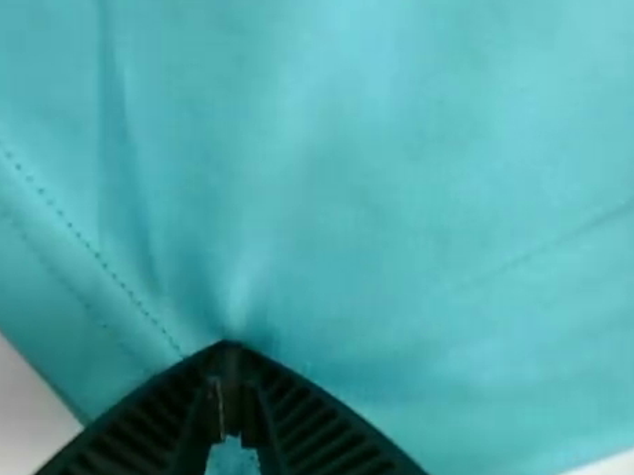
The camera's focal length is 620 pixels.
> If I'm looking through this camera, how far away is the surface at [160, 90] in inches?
4.6 inches.
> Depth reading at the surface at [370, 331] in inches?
5.1 inches.
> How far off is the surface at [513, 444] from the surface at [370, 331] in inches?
1.5 inches.
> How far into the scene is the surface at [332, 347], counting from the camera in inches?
5.1 inches.
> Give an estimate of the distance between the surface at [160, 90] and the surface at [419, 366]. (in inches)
3.0 inches.
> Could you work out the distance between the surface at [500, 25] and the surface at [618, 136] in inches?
1.2 inches.
